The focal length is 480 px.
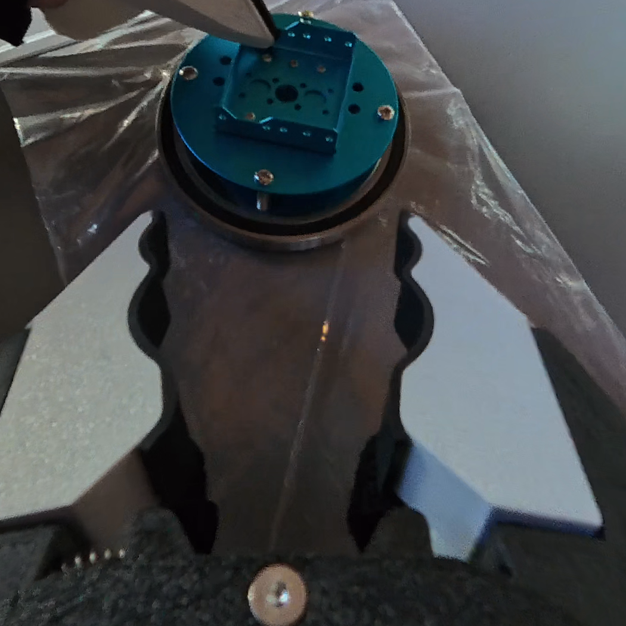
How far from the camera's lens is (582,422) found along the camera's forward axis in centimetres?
7.7

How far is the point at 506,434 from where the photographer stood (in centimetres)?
7.5

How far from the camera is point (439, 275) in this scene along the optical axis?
4.14 inches

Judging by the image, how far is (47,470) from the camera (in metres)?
0.067

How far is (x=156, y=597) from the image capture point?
5.2 cm

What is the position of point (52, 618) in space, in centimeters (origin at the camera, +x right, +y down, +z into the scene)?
(-2.6, 3.0, 5.0)

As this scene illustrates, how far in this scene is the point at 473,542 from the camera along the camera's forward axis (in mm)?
69

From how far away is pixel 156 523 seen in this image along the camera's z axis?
6.1 centimetres

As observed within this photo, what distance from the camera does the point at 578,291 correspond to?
0.185 meters

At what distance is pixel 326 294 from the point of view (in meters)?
0.173
